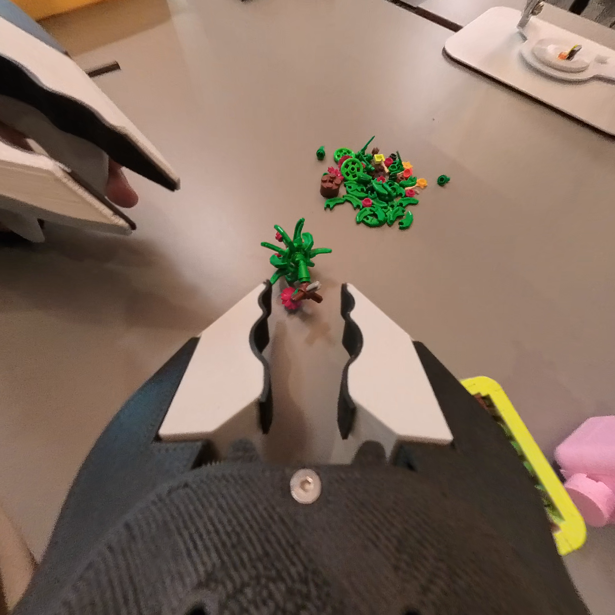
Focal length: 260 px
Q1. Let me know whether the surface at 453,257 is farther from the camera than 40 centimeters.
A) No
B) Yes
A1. A

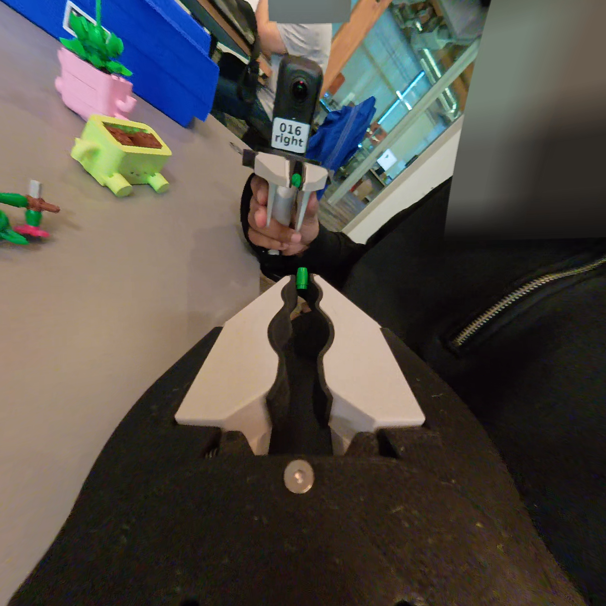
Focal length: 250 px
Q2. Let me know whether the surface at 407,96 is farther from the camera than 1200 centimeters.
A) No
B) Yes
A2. A

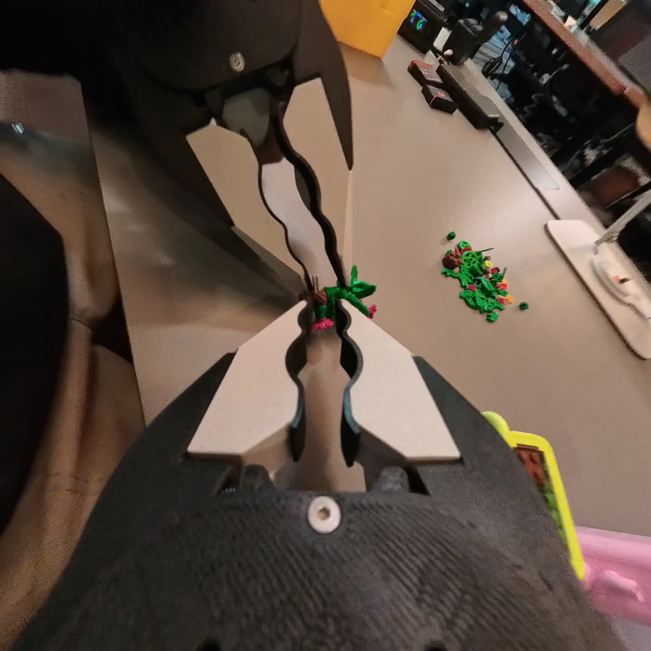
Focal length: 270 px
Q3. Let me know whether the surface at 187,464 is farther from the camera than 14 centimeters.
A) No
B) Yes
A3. A

